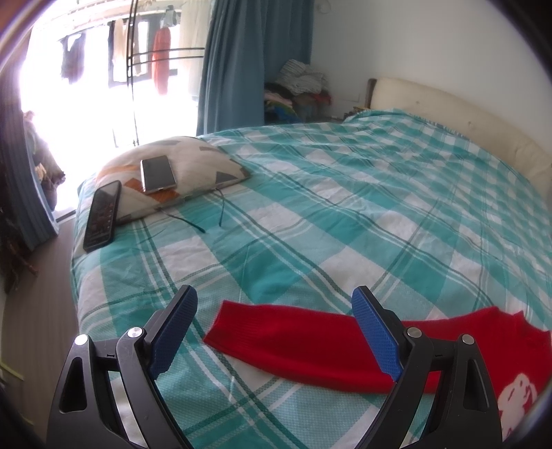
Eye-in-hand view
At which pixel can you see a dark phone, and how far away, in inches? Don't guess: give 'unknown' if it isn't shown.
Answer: column 102, row 216, 12.2 in
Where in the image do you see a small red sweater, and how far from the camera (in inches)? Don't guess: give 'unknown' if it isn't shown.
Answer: column 304, row 342, 8.0 in
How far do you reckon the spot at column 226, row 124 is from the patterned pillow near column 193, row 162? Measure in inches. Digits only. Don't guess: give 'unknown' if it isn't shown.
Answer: 50.9
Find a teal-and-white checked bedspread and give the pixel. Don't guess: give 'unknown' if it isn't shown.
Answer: column 345, row 207
